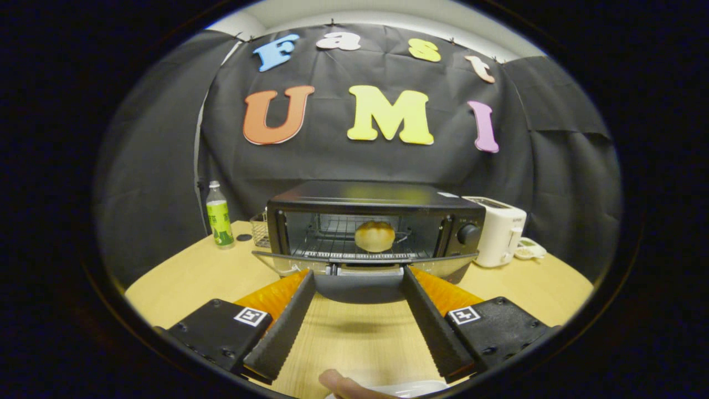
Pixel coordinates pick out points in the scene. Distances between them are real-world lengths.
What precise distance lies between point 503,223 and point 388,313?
0.316 m

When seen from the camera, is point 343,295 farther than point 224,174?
No

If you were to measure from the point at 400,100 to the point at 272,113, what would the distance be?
544 millimetres

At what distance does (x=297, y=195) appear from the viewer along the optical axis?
0.262 meters

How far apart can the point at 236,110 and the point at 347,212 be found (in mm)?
819

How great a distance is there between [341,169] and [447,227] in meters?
0.479

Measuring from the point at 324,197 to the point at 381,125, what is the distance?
513 millimetres

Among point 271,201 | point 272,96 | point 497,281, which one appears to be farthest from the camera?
point 272,96

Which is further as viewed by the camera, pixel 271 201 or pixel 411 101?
pixel 411 101

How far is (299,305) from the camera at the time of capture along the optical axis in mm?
95

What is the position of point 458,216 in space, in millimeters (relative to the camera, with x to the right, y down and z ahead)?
(145, 25, 231)

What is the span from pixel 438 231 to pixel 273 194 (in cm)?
60.2

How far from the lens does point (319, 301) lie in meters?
0.259

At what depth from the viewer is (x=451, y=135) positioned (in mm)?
639

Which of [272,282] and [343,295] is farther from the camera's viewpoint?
[272,282]

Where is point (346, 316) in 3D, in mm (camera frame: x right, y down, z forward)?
(-21, 209, 225)

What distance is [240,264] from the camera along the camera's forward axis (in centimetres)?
32.4

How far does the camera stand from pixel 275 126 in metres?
0.598

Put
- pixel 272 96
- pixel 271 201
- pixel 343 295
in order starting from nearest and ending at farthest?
pixel 343 295 → pixel 271 201 → pixel 272 96

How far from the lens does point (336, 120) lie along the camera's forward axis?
2.017 ft

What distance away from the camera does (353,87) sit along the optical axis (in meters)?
0.603

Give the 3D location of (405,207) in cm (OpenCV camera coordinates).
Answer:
(6.1, 0.9, 23.0)

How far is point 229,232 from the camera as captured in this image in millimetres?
389
